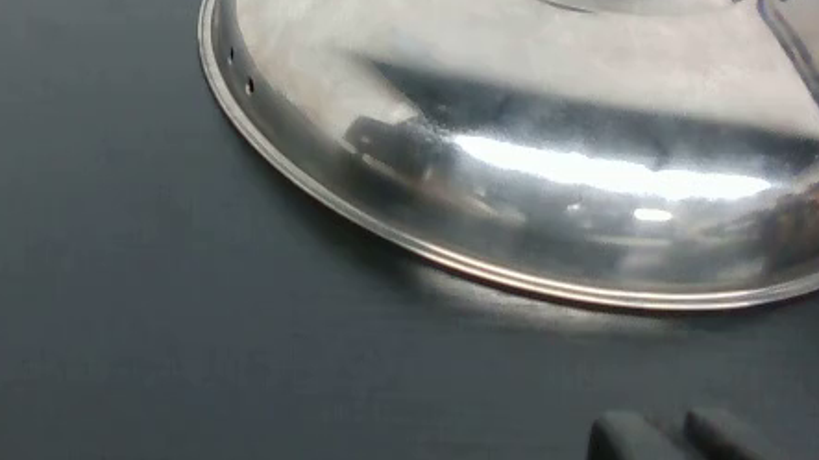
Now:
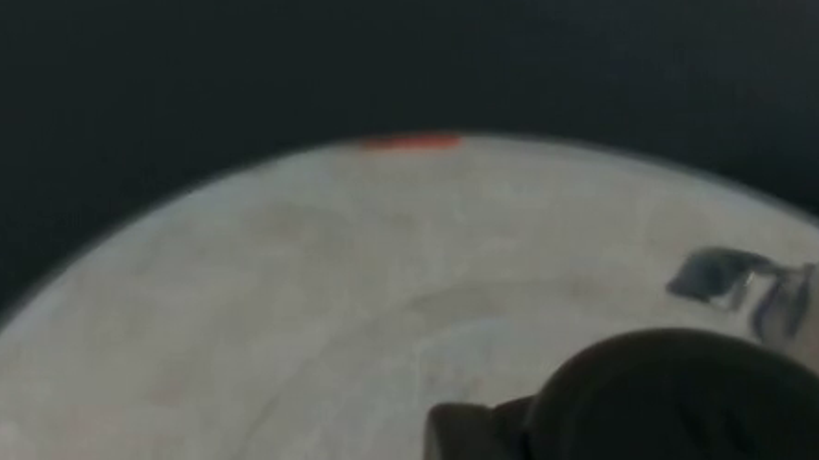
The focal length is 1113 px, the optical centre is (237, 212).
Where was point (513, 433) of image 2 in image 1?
on the gripper
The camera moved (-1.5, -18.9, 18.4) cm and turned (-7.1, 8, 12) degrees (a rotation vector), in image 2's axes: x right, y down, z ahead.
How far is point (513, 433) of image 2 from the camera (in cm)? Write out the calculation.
Same point in image 1: it moves with the camera, so can't triangulate
Estimated depth ≈ 10.3 cm
